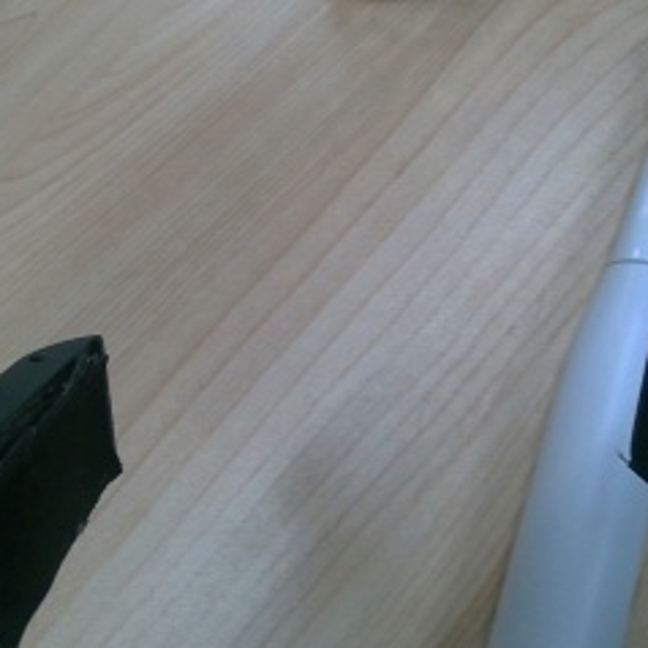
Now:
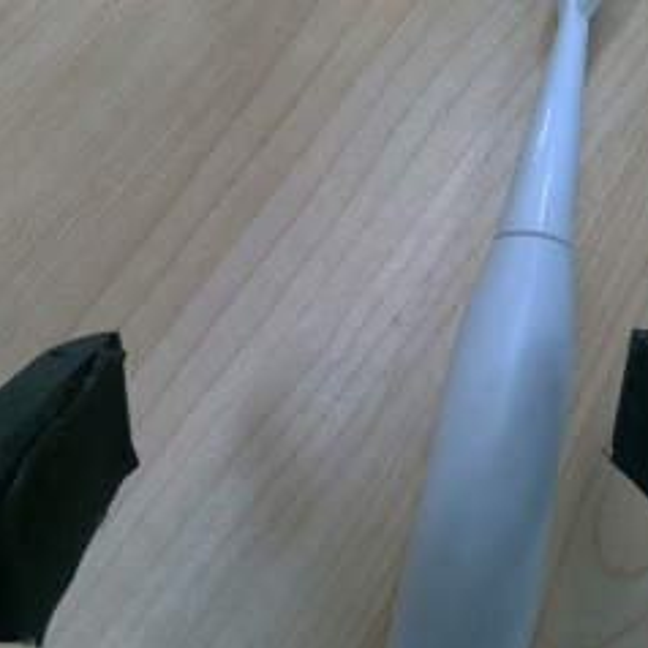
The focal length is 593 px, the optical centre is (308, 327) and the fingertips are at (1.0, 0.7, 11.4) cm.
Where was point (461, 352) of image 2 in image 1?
[572, 360]
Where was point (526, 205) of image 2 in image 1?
[636, 238]
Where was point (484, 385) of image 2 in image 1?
[594, 390]
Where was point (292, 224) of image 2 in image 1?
[423, 242]
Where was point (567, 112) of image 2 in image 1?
out of view
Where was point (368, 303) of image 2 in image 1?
[487, 314]
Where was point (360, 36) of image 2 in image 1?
[489, 89]
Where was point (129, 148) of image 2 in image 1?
[281, 168]
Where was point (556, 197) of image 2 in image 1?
out of view
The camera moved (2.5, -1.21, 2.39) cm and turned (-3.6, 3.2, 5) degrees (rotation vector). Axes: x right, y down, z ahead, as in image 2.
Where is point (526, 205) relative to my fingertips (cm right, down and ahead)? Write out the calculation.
Same point in image 1: (636, 238)
Lens distortion: small
Without the rotation = (636, 238) rotated by (3.6, -3.2, -5) degrees = (588, 176)
Disparity in x = 588 - 526 = 62 px
Pixels from centre = 588 - 308 = 280 px
Depth = (focal length * move right - pixels from centre * move ahead) / disparity = (593 * 2.5 - 280 * 2.39) / 62 = (1482.5 - 669.2) / 62 = 813.3 / 62 = 13.1 cm
Right of the camera = (x - centre x) * depth / focal length = (526 - 308) * 13.1 / 593 = 4.8 cm
Down from the camera = (y - centre y) * depth / focal length = (205 - 327) * 13.1 / 593 = -2.7 cm
From the fingertips = (right, down, depth) - fingertips = (4.8, -2.7, 13.1) - (1.0, 0.7, 11.4) = (3.8, -3.4, 1.7) cm
Between the fingers? no
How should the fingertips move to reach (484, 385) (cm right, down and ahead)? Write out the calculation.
Same point in image 1: (594, 390)
Lens distortion: small
Without the rotation = (594, 390) rotated by (3.6, -3.2, -5) degrees = (556, 328)
Disparity in x = 556 - 484 = 72 px
Pixels from centre = 556 - 308 = 248 px
Depth = (focal length * move right - pixels from centre * move ahead) / disparity = (593 * 2.5 - 248 * 2.39) / 72 = (1482.5 - 592.72) / 72 = 889.78 / 72 = 12.4 cm
Right of the camera = (x - centre x) * depth / focal length = (484 - 308) * 12.4 / 593 = 3.7 cm
Down from the camera = (y - centre y) * depth / focal length = (385 - 327) * 12.4 / 593 = 1.2 cm
From the fingertips = (right, down, depth) - fingertips = (3.7, 1.2, 12.4) - (1.0, 0.7, 11.4) = (2.7, 0.5, 1.0) cm
Between the fingers? maybe
